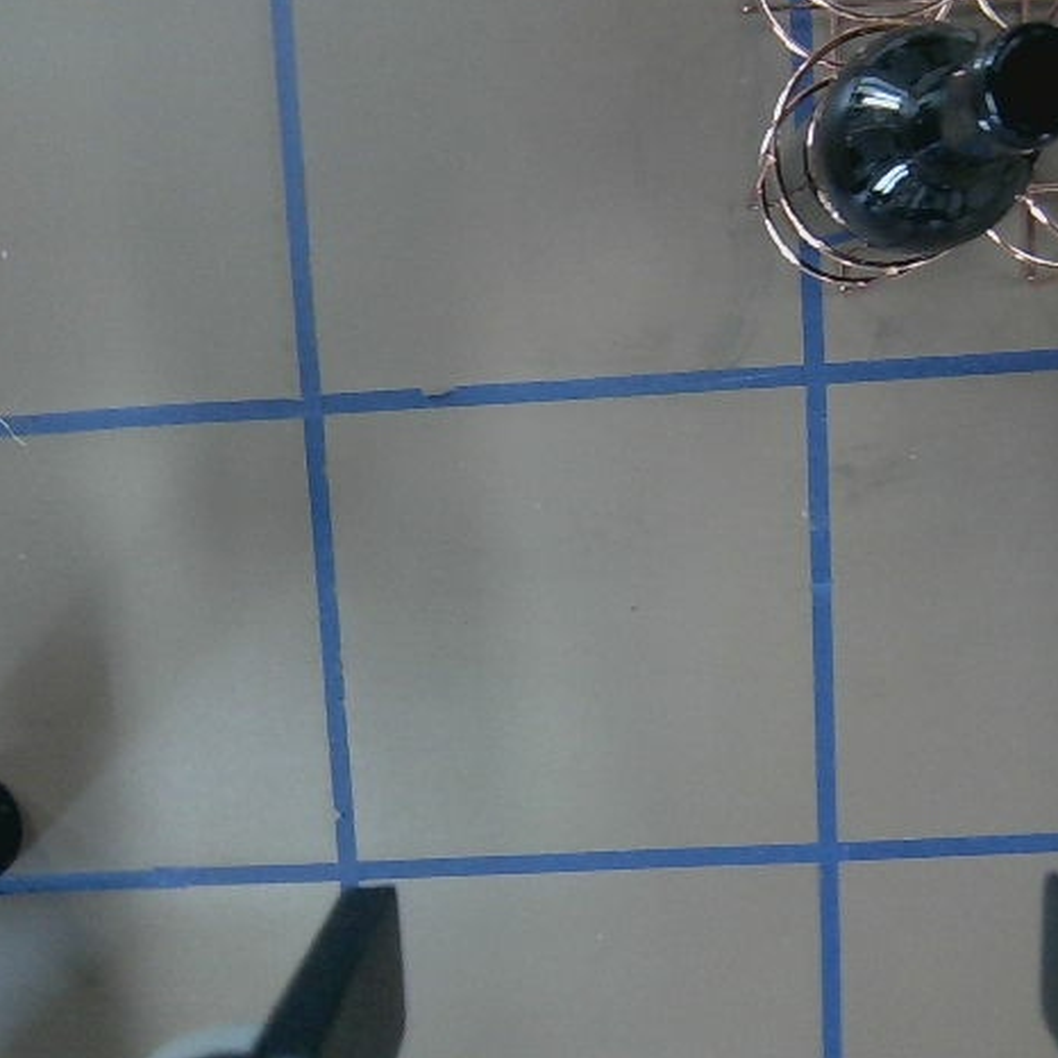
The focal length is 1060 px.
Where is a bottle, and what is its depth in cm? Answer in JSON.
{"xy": [931, 128], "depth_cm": 30.4}
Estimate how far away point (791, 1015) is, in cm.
54.0
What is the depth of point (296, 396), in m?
0.513
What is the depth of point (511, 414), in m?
0.510
